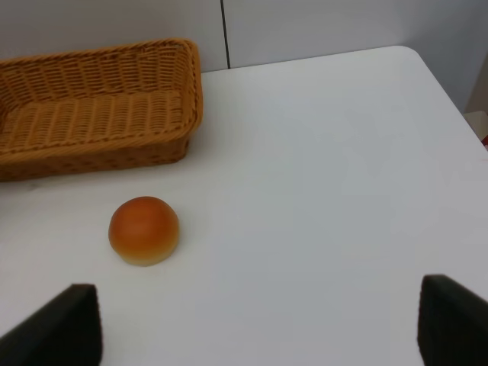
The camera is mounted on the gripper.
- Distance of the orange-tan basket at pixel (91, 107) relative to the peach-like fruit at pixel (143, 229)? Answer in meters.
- Straight line: 0.265 meters.
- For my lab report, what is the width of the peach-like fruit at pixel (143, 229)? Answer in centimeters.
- Probably around 6.6 centimeters.
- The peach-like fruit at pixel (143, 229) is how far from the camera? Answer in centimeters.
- The camera is 42.2 centimeters from the peach-like fruit at pixel (143, 229).
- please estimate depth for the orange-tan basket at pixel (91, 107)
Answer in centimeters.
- Estimated at 61.4 centimeters.
